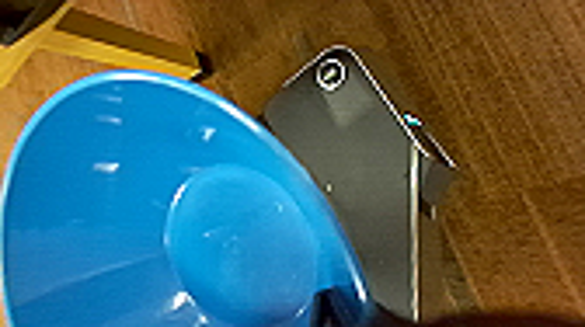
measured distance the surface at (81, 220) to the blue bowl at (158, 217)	39 millimeters
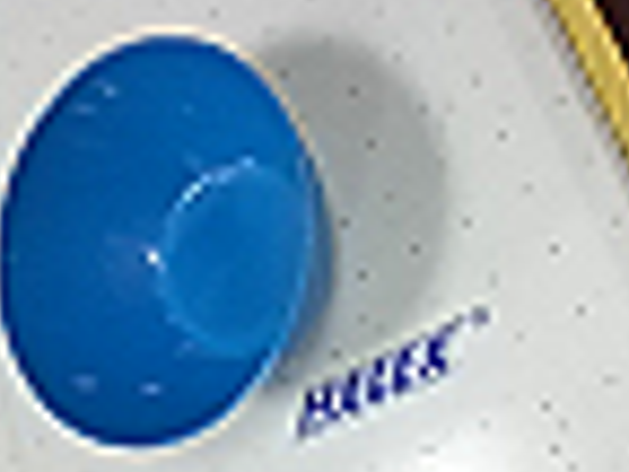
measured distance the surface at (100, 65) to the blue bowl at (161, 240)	88 millimeters
